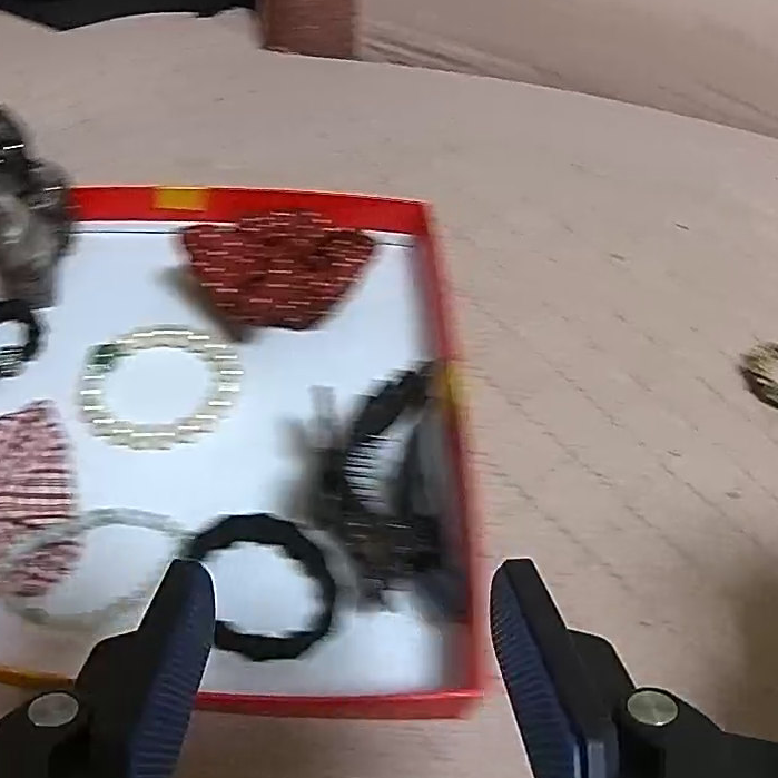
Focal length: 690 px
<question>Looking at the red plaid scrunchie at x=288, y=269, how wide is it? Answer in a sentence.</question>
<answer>I'd say 77 mm.</answer>
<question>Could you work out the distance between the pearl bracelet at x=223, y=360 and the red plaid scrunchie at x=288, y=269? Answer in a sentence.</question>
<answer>The distance is about 51 mm.</answer>
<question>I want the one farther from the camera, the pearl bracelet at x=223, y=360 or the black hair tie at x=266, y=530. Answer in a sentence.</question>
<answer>The farther one is the pearl bracelet.</answer>
